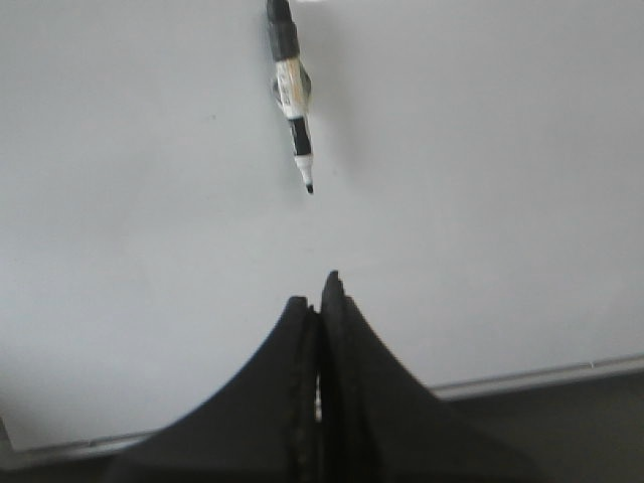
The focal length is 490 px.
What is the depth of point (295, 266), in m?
0.426
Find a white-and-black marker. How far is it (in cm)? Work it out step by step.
Position in the image: (292, 85)
Edges: (275, 98), (308, 95)
Span in the image = √((308 − 275)² + (98 − 95)²) = 33 px
Actual span ≈ 2.4 cm
Depth = focal length × actual span / span in the image = 490 × 2.4 / 33 = 35.6 cm
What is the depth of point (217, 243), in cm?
41.1
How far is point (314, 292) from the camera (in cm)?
43.7
